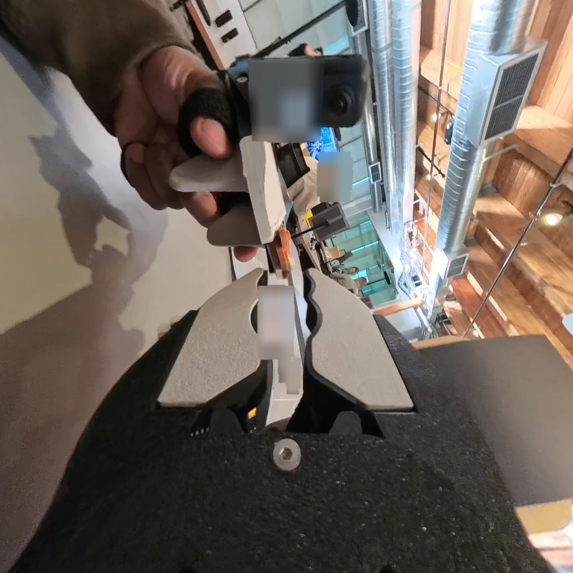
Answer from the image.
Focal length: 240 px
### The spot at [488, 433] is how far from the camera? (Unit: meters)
0.465

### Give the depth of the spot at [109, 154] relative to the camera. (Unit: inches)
8.4

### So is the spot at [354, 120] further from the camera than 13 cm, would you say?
yes

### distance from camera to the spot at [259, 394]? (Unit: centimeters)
7.7

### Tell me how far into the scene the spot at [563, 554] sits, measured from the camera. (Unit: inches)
123.1

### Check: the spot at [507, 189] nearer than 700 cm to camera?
yes

